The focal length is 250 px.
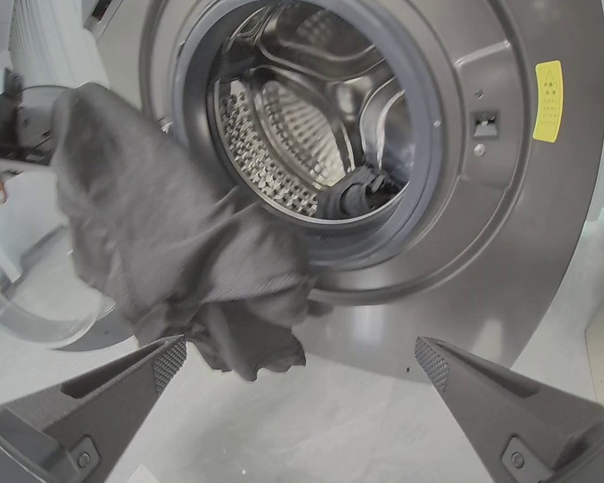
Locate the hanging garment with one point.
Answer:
(163, 232)

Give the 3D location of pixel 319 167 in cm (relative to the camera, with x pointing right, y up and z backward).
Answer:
(4.1, 17.4, -56.3)

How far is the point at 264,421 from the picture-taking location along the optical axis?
0.44 m

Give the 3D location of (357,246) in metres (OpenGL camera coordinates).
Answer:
(0.064, -0.007, -0.284)

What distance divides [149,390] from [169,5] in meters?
0.34

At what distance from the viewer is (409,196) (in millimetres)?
210

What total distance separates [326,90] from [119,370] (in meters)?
0.51

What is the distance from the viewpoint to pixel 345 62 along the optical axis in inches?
15.05

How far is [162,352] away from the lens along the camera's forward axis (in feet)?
0.28

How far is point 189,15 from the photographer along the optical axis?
0.599 ft

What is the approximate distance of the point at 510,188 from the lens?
6.14 inches

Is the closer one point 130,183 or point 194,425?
point 130,183

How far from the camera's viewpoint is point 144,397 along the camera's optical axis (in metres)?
0.07

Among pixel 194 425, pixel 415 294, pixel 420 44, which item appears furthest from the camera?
pixel 194 425

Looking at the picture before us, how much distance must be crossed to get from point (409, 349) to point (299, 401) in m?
0.25

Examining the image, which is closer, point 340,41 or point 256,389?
point 340,41

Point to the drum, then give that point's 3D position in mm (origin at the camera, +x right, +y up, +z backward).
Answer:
[295,128], at (-15, 261, -533)

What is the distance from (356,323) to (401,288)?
0.13 metres

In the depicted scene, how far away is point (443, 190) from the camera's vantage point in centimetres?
19.0
